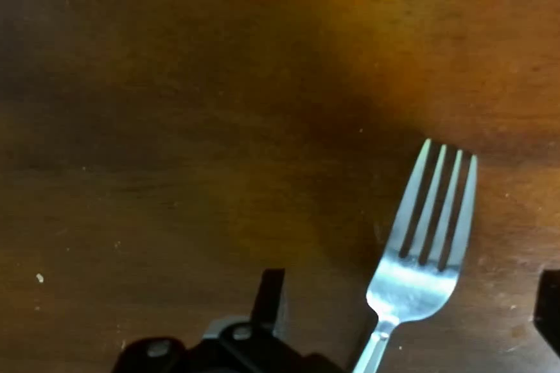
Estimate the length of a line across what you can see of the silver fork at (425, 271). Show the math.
Real size ≈ 2.7 cm
Endpoints: (382, 255), (456, 283)
Size in the image = sqrt((456 - 382)^2 + (283 - 255)^2) = 79 px
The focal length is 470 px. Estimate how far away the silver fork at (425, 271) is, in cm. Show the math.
Distance from the camera = focal length * real size / size in the image = 470 * 2.7 / 79 = 16.1 cm
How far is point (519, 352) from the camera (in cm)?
18.6
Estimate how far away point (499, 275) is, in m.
0.177
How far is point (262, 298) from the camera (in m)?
0.135
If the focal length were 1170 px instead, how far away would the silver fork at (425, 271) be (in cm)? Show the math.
Distance from the camera = focal length * real size / size in the image = 1170 * 2.7 / 79 = 40.0 cm
